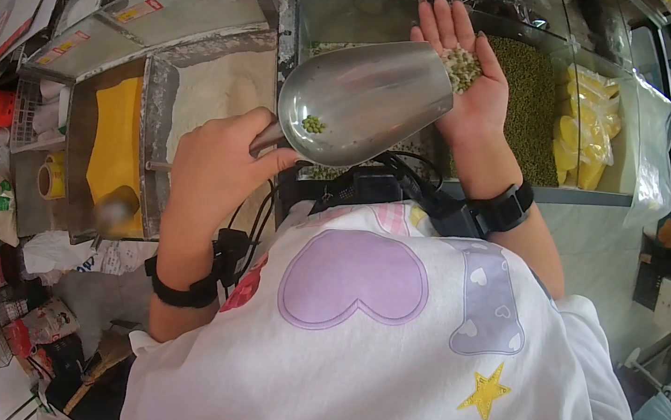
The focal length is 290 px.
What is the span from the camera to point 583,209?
1110 millimetres

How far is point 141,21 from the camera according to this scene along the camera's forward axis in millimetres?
334

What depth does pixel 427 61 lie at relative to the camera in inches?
8.72

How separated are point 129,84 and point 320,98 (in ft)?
2.241

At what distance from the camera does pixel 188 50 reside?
18.75 inches

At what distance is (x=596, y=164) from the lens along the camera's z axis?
1.608 ft

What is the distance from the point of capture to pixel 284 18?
38.7 cm

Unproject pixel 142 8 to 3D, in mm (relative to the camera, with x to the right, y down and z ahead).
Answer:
(-311, -330, 298)

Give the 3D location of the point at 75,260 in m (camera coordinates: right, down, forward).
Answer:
(-1.258, 0.232, 0.948)

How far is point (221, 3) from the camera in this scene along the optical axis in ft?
1.160

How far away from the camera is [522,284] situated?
148mm

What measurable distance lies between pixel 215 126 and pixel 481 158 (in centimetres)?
22.5

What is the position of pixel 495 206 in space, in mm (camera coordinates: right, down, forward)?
(143, -4, 229)

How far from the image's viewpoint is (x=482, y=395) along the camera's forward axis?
0.115 meters
